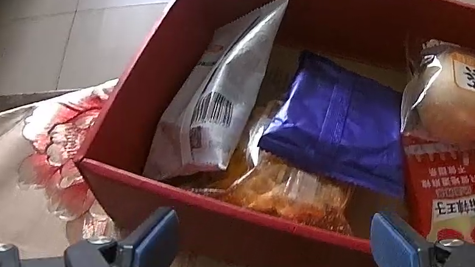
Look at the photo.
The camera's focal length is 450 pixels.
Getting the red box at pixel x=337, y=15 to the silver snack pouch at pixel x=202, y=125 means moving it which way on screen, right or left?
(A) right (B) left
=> (B) left
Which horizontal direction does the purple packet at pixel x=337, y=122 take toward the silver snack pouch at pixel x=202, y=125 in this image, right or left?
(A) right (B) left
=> (B) left
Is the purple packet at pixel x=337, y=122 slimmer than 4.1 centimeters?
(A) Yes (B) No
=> (B) No
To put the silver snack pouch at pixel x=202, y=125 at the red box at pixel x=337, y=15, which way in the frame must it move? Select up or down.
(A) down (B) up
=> (B) up
